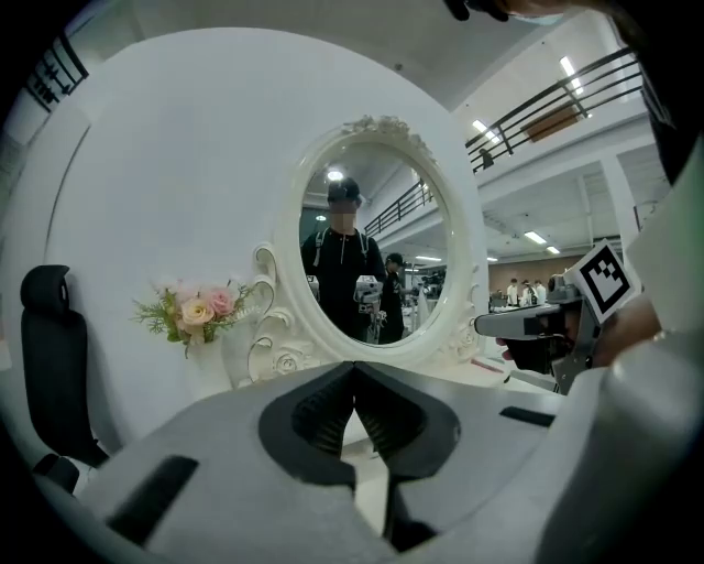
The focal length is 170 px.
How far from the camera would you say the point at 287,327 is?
30.7 cm

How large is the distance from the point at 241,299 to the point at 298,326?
118mm

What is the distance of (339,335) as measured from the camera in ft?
1.081

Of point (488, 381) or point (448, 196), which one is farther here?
point (448, 196)

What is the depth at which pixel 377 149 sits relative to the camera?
422mm

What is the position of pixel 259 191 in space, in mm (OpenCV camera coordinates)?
(-200, -195, 308)

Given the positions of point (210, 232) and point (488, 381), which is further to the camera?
point (488, 381)

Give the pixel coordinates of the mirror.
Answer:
[374, 253]

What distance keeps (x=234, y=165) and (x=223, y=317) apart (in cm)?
34.3

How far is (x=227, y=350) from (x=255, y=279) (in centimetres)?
18.7

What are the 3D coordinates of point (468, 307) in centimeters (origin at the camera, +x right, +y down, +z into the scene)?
(36.2, 8.4, 45.1)

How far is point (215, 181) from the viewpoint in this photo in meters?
0.280

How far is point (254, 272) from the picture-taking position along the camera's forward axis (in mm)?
294

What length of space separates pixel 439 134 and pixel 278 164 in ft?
2.134

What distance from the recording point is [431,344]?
403mm

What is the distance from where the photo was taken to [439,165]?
0.433 m

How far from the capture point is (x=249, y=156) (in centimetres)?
30.2

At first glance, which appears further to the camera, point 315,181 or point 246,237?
point 315,181
